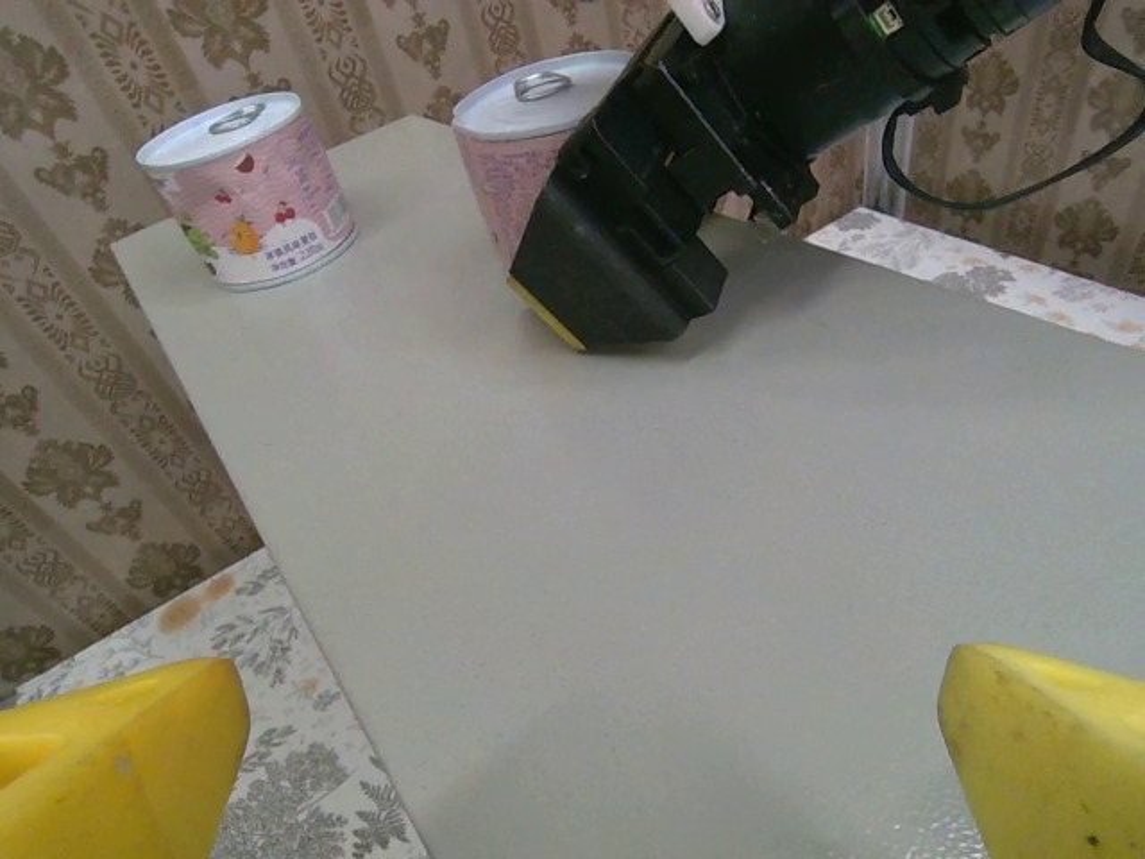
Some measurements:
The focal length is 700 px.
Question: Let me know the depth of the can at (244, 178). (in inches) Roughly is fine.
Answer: Estimated at 11 inches.

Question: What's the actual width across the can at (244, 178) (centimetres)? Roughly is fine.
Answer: About 7 centimetres, judging by the image.

